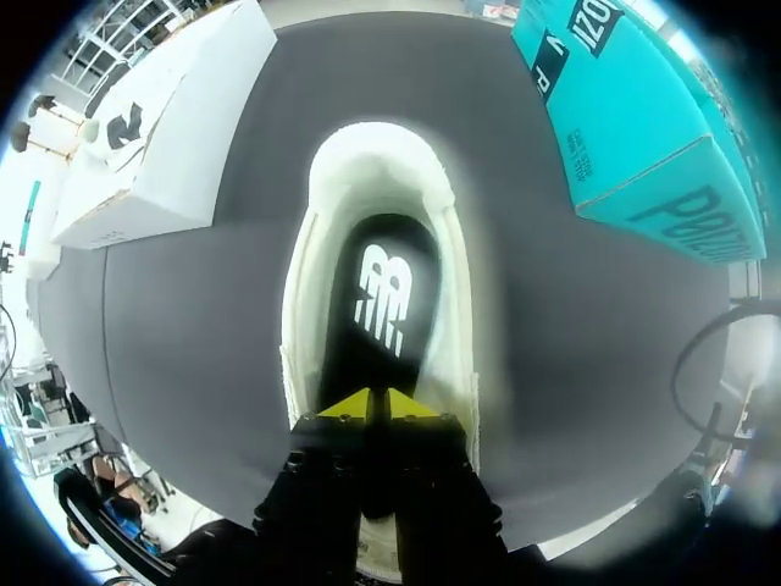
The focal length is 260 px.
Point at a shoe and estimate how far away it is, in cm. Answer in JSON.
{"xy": [378, 298], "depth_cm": 14.1}
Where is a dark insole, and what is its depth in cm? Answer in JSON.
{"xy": [388, 269], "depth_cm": 13.8}
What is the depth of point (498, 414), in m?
0.174
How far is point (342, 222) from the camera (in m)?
0.120
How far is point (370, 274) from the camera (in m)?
0.140
